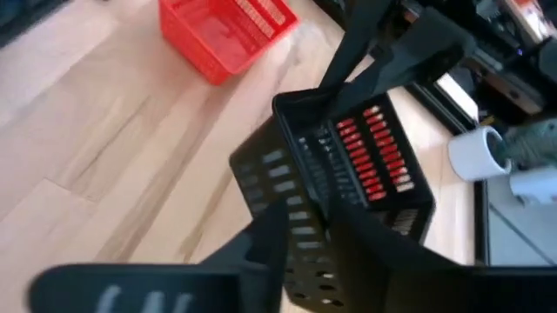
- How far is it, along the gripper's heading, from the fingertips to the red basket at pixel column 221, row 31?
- 0.308 m
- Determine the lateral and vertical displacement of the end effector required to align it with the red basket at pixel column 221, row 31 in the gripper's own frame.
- 0.087 m to the left, 0.083 m up
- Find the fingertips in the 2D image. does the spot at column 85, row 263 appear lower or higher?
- lower
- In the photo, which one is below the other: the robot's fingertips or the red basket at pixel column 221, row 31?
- the robot's fingertips
